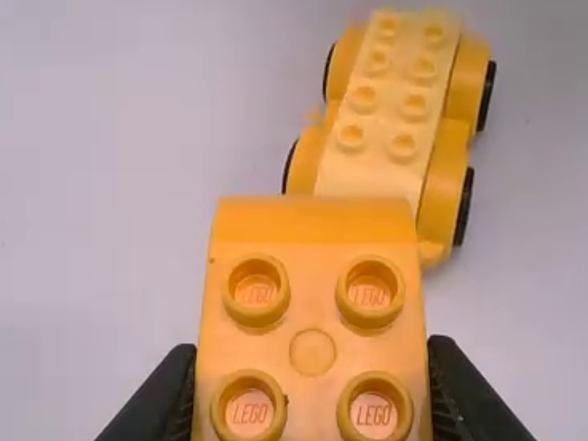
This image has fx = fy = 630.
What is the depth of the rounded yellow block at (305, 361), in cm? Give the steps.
Real size ≈ 3.2 cm
Endpoints: (197, 361), (427, 361)
Size in pixels = 427 − 197 = 230 px
Depth = focal length × real size ÷ size in pixels = 630 × 3.2 ÷ 230 = 8.8 cm
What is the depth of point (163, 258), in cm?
22.6
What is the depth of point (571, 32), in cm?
26.7
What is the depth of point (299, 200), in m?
0.105
